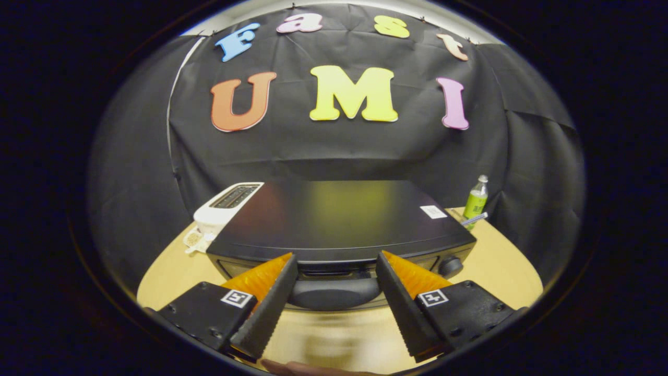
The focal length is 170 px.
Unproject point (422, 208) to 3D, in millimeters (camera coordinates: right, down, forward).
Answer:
(118, 22, 217)

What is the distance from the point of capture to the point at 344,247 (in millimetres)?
150

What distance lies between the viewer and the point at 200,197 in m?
0.62

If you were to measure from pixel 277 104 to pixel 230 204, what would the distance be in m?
0.51

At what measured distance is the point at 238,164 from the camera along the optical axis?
60.2cm

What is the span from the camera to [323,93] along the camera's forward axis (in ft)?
1.84

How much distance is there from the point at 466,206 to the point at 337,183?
393 mm

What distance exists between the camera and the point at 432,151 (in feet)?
2.01

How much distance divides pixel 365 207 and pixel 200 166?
754 millimetres

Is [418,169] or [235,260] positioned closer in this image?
[235,260]

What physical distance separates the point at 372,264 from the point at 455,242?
95mm

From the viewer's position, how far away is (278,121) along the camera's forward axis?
57.7 centimetres

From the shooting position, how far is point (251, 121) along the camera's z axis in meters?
0.56

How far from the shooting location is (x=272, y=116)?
1.864 ft

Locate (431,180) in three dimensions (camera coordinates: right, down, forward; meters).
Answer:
(0.399, -0.071, 0.655)

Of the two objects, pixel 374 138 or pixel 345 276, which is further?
pixel 374 138

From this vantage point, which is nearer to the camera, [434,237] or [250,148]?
[434,237]

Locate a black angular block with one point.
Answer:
(209, 314)
